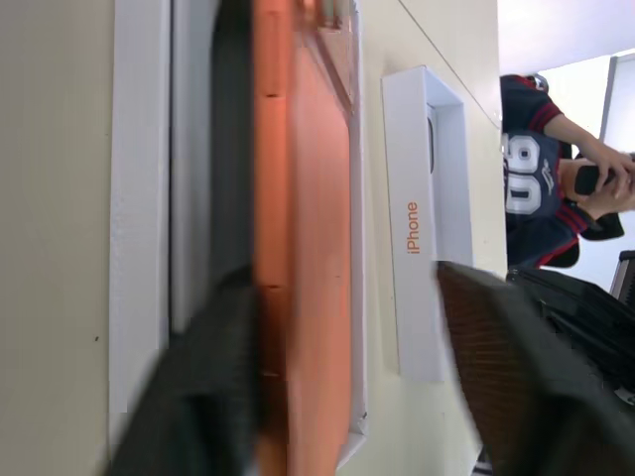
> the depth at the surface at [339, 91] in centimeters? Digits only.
14.2
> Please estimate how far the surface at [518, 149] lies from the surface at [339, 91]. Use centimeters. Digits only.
96.8
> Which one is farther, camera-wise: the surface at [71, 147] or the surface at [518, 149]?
surface at [518, 149]
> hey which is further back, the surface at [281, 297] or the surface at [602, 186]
surface at [602, 186]
